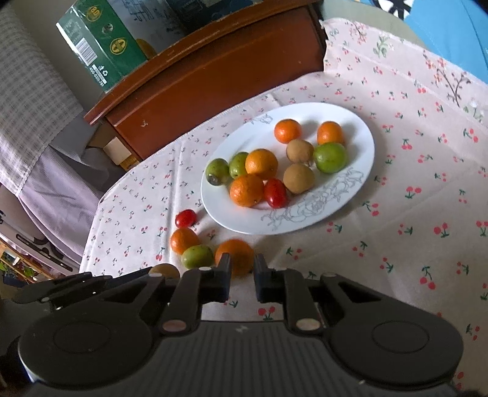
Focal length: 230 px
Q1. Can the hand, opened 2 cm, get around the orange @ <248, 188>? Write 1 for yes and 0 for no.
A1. 0

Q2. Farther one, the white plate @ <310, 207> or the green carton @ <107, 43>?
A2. the green carton

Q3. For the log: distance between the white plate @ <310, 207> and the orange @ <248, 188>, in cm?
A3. 6.1 cm

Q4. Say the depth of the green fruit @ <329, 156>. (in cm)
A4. 19.2 cm

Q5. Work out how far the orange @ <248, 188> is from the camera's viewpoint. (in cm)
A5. 21.2 cm

